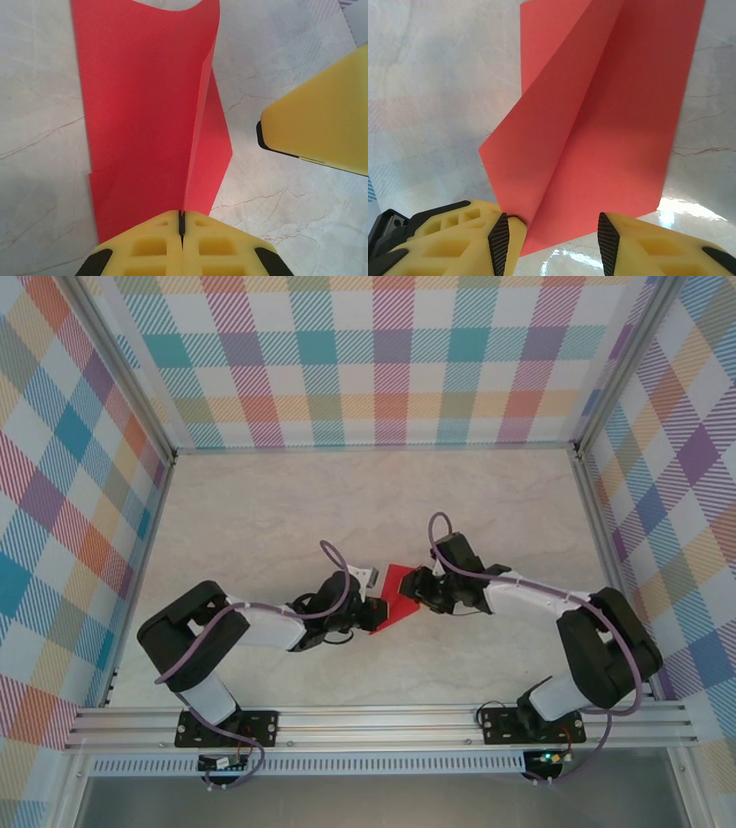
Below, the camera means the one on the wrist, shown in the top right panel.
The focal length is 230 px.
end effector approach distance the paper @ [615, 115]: 1.5 inches
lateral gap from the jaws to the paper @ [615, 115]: Right 1.2 inches
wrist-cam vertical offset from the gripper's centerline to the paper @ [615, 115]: Up 1.3 inches
